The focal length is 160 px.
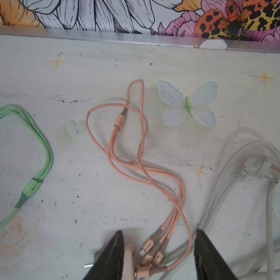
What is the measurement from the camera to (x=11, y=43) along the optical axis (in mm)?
354

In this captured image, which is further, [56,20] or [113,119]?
[56,20]

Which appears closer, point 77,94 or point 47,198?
point 47,198

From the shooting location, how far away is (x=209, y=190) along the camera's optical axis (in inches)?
8.53

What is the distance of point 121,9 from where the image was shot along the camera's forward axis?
313 mm

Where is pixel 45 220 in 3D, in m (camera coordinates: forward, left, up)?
(0.237, 0.130, -0.107)

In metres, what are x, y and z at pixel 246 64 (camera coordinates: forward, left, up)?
(0.272, -0.194, 0.127)

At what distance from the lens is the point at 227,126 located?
0.241 meters

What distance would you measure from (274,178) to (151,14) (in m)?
0.333

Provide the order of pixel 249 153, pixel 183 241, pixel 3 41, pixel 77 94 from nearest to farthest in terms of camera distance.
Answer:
pixel 183 241, pixel 249 153, pixel 77 94, pixel 3 41

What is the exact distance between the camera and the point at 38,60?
33.2 cm

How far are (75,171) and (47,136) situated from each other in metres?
0.074

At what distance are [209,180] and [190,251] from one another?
92 mm

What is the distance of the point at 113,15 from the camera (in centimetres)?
32.7

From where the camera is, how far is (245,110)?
0.246 meters

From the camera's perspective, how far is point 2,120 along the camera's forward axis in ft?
0.983

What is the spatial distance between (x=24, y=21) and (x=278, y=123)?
1.736ft

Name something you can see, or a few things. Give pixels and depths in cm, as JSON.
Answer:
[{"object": "pink plug", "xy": [130, 260], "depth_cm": 19.1}]
